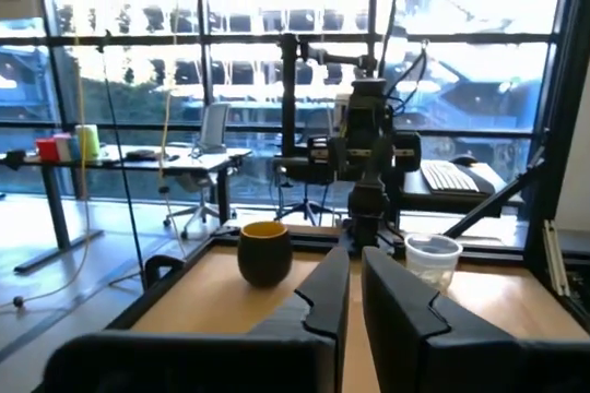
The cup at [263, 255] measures 0.101 m across.
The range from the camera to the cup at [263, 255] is 0.638 m.
